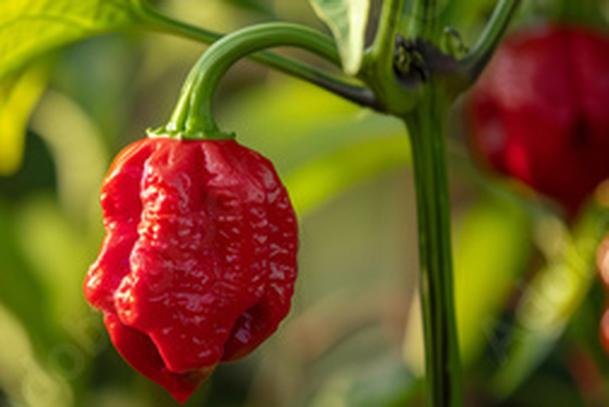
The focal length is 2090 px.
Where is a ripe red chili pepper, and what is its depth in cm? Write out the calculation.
Pixel: (191, 256)
Opposite edges: (174, 396), (208, 140)
Size in the image = sqrt((208 - 174)^2 + (396 - 140)^2) = 258 px
Real size: about 4.5 cm
Depth = focal length * real size / size in the image = 2090 * 4.5 / 258 = 36.5 cm
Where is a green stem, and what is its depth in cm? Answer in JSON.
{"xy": [436, 299], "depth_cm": 38.9}
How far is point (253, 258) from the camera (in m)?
0.36
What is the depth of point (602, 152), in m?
0.49
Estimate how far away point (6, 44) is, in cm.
39.1
